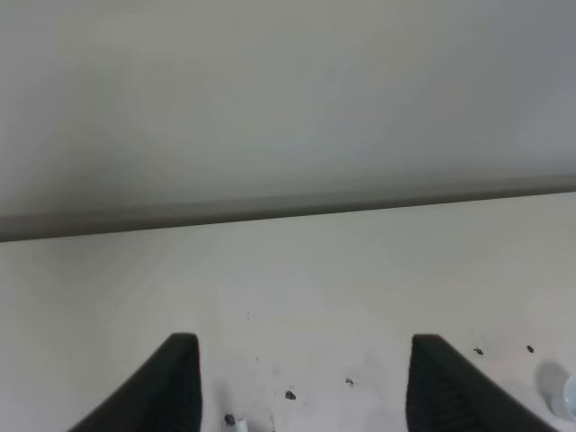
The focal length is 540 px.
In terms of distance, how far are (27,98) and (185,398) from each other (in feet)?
1.377

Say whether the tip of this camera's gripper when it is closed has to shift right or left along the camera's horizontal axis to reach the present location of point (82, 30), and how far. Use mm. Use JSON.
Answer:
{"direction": "left", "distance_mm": 159}

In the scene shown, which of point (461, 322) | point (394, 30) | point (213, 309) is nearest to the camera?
point (394, 30)

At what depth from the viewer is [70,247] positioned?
1.775 feet

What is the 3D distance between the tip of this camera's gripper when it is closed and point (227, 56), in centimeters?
38.2

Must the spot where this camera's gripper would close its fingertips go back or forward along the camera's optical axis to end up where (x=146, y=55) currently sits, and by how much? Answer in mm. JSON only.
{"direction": "forward", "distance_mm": 317}

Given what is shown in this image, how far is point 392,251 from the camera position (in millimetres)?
664

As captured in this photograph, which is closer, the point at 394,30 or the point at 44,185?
the point at 394,30

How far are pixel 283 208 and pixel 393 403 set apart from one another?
28.2 centimetres

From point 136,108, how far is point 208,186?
0.530 ft

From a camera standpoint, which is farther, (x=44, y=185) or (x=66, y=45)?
(x=44, y=185)

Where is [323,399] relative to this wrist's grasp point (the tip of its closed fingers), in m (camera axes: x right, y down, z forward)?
(0.027, 0.151, 0.430)

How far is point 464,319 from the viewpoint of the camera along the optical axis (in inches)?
25.63

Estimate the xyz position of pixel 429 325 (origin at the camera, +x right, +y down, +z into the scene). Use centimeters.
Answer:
(15.8, 12.2, 63.2)

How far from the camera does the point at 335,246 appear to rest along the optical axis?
642 mm

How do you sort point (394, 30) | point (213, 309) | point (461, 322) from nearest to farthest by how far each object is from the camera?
point (394, 30)
point (213, 309)
point (461, 322)

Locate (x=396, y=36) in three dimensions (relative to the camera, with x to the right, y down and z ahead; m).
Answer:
(0.093, -0.164, 0.492)

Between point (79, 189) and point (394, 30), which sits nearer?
point (394, 30)

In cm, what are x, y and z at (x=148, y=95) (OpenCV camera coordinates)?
(-12.6, -10.9, 48.1)

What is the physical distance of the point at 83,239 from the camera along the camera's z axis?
549 mm

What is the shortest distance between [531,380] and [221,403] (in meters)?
0.366

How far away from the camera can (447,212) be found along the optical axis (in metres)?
0.722

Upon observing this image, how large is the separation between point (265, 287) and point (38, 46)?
0.314 m

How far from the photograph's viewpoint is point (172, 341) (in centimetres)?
11.4

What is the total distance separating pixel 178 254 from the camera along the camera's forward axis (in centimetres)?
57.3

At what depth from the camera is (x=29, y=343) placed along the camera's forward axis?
0.490 m

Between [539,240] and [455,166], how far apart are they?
15.3 centimetres
